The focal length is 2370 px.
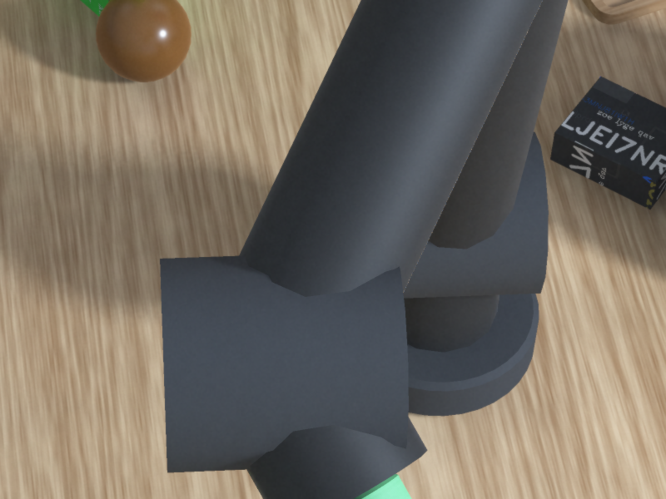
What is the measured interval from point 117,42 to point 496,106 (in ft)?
1.49

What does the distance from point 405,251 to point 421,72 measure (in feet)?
0.27

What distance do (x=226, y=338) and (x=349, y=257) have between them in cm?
6.7

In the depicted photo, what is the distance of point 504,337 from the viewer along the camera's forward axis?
1.50 meters

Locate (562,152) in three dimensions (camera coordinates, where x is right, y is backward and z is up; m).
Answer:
(0.158, -1.627, 0.067)

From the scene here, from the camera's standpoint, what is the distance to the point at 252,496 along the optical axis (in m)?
1.46

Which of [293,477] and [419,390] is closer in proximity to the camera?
[293,477]

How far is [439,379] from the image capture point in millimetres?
1475

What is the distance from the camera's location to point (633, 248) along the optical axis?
159.3cm

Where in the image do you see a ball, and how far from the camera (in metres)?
(143,37), 1.623 metres

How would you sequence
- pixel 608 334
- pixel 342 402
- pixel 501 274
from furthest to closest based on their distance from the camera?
pixel 608 334
pixel 501 274
pixel 342 402

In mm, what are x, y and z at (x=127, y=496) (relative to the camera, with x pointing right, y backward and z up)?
(-126, -1454, -152)

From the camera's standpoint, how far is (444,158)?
107.6 centimetres

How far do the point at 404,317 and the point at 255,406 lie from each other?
0.254 feet

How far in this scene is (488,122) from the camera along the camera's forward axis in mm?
1260

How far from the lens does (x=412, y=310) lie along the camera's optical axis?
4.803 feet

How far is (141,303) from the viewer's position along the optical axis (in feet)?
5.08

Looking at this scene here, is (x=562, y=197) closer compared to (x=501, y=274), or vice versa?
(x=501, y=274)
